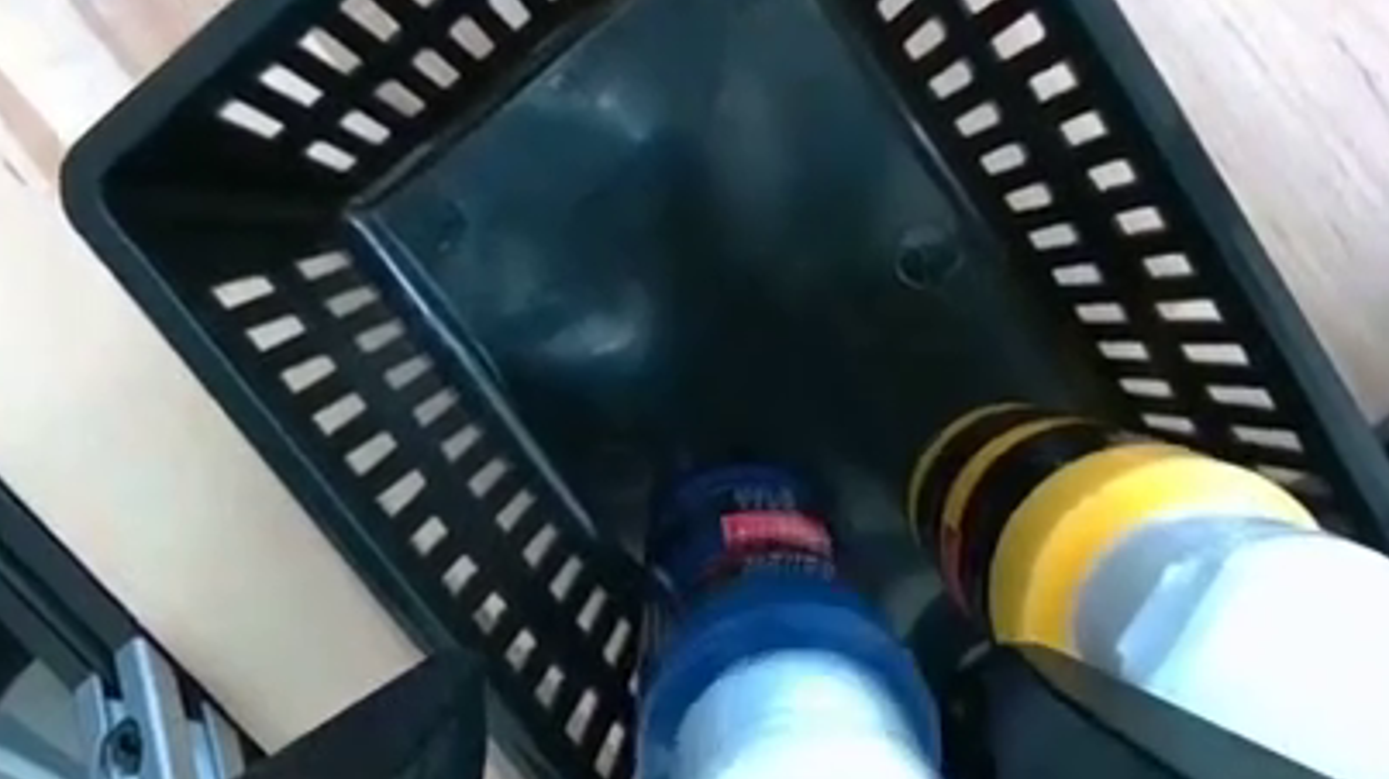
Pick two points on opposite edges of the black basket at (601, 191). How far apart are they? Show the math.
True size ≈ 11.2 cm
Opposite edges: (376, 592), (1172, 111)
Size in pixels = √((1172 - 376)² + (592 - 111)²) = 930 px
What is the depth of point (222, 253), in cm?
15.0
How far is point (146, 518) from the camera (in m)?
0.206
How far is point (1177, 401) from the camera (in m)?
0.160
